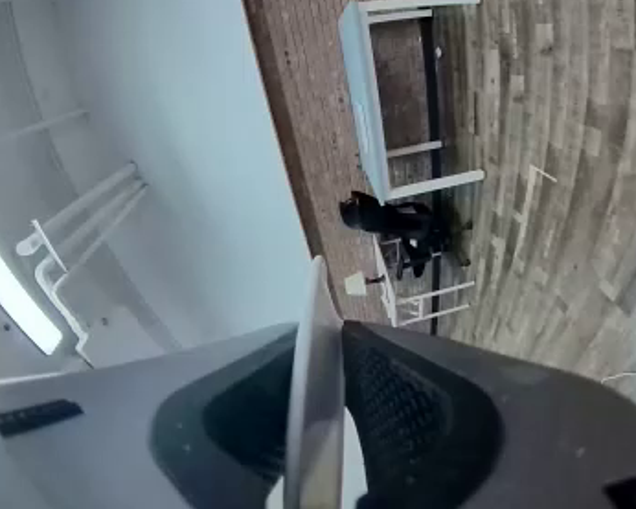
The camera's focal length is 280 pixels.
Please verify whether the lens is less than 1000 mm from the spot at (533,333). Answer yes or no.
no
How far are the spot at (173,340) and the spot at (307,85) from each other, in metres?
It comes to 3.152 m.
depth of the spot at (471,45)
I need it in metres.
The spot at (471,45) sits about 1.313 m away.
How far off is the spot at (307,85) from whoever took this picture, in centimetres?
The depth is 203.8 cm.
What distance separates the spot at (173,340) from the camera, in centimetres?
Depth: 316.0 cm.
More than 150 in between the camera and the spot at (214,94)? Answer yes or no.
no
